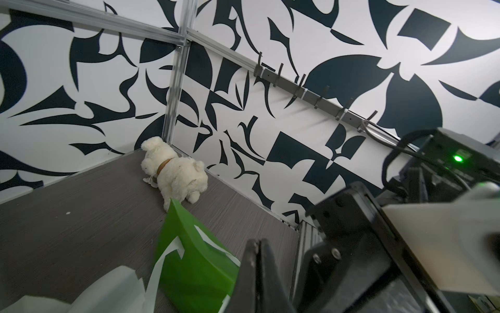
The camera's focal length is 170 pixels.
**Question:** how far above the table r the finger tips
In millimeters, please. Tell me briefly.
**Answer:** To bring its tips level with the table, the hand must descend 408 millimeters.

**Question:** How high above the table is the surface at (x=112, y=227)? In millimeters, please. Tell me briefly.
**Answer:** The surface at (x=112, y=227) is 0 millimeters above the table.

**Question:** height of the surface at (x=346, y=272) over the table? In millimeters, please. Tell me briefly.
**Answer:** The surface at (x=346, y=272) is 416 millimeters above the table.

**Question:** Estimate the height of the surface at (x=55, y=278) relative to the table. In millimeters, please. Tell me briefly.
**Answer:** Relative to the table, the height of the surface at (x=55, y=278) is 0 millimeters.

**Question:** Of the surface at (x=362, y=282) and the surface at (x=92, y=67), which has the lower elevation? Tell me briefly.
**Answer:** The one that's lower is the surface at (x=92, y=67).

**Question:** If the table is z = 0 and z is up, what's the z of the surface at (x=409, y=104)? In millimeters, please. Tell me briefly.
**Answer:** The surface at (x=409, y=104) is 544 millimeters above the table.

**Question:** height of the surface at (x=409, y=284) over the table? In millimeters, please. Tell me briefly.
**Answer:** Relative to the table, the height of the surface at (x=409, y=284) is 422 millimeters.

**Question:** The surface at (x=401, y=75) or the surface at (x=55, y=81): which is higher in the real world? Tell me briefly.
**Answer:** Of the surface at (x=401, y=75) and the surface at (x=55, y=81), the surface at (x=401, y=75) is higher.

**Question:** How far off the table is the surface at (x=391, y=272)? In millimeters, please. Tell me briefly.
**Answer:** Measured up from the table, the surface at (x=391, y=272) is at 422 millimeters.

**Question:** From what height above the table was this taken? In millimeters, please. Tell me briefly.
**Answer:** The camera is 491 millimeters above the table.

